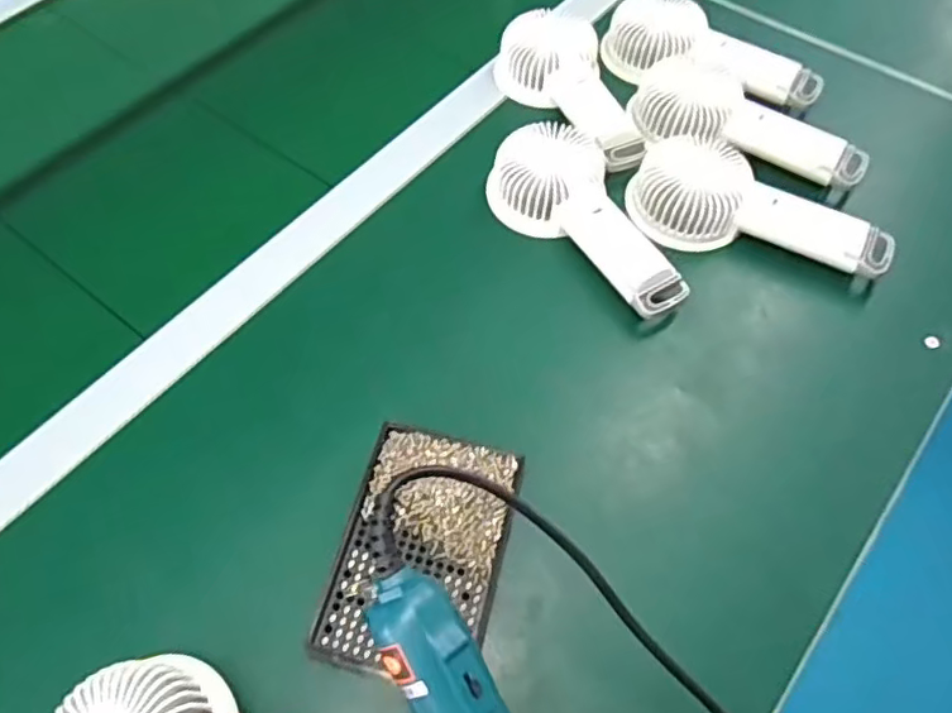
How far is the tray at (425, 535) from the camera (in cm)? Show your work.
Edges: (438, 432), (374, 674)
Physical span ~ 14.3 cm
Apparent span = sqrt((438 - 374)**2 + (674 - 432)**2) = 250 px
Focal length ~ 740 px
Distance from the camera = focal length * physical span / apparent span = 740 * 14.3 / 250 = 42.3 cm
